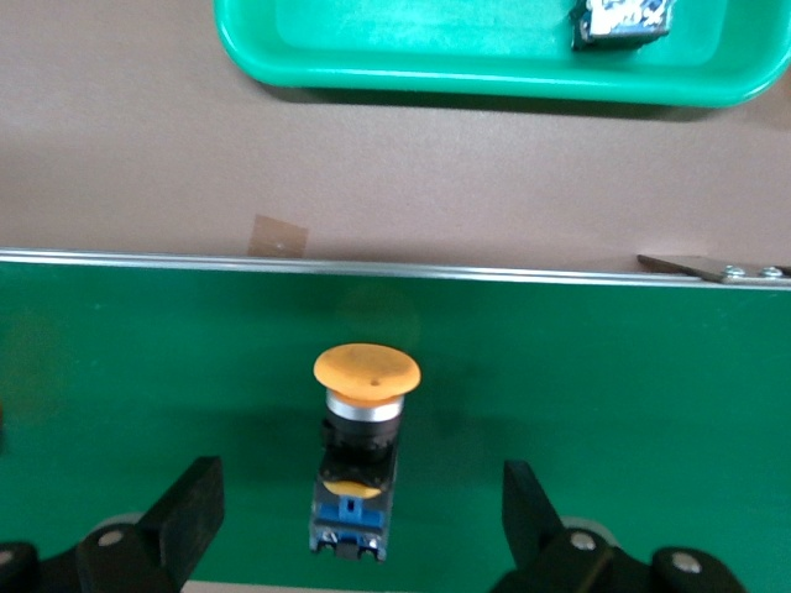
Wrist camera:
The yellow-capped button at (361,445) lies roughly 0.4 in from the fingertips.
